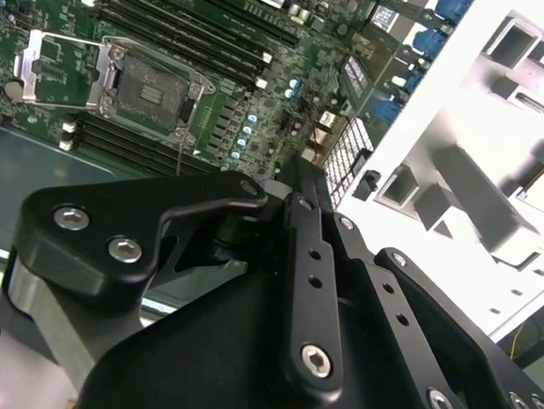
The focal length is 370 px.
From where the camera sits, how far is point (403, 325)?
8.1 centimetres

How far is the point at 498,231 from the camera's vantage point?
262 mm

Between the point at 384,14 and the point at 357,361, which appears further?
the point at 384,14

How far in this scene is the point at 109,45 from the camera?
0.309 meters

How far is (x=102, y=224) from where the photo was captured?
7.4cm

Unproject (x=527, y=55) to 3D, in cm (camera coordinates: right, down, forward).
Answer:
(21.8, -12.7, 30.8)

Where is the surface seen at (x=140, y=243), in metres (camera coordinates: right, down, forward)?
(-0.026, 0.008, 0.074)

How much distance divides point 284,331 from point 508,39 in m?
0.335

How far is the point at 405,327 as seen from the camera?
0.080m

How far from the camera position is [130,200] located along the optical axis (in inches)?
3.30

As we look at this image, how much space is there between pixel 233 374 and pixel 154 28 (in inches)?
12.35

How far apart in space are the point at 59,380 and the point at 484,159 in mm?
508

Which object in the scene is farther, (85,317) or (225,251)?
(225,251)

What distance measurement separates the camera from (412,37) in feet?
0.714

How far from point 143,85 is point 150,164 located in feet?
0.263

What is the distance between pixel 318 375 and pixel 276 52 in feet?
0.975

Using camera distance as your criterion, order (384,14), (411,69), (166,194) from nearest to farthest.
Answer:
1. (166,194)
2. (411,69)
3. (384,14)

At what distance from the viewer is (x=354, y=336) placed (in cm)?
8.3

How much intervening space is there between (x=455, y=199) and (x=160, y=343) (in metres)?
0.380

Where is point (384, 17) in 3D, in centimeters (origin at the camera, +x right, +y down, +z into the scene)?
(9.1, -15.0, 29.2)

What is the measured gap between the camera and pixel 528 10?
0.978 feet

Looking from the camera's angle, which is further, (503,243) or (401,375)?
(503,243)

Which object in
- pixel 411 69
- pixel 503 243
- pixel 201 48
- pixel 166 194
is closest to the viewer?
pixel 166 194
